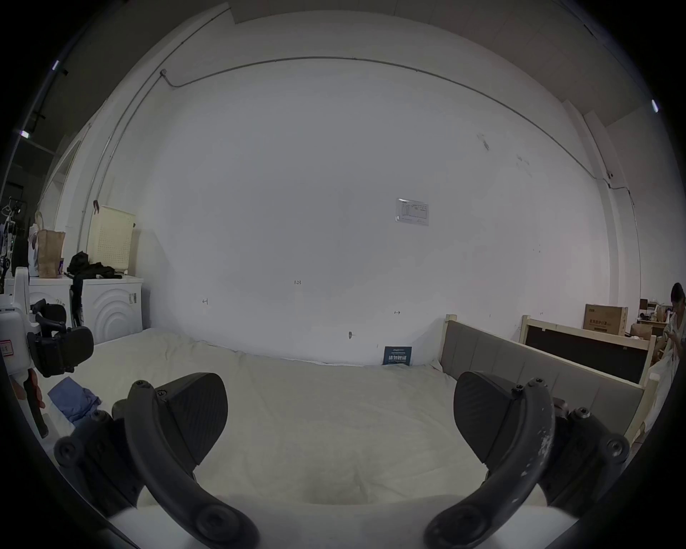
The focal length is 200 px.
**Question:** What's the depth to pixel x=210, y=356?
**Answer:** approx. 89 centimeters

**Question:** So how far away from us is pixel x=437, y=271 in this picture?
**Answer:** approx. 121 centimeters

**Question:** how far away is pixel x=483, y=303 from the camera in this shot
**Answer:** approx. 121 centimeters

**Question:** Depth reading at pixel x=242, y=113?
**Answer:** approx. 119 centimeters

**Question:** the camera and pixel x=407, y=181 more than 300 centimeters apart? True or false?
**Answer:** false

